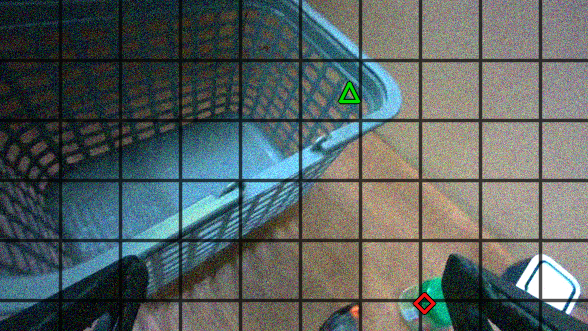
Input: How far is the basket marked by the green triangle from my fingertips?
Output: approximately 35.8 cm
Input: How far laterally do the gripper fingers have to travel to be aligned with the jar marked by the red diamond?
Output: right 19.4 cm
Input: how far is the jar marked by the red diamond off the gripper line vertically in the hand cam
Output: down 30.4 cm
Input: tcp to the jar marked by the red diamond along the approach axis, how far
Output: approximately 23.4 cm
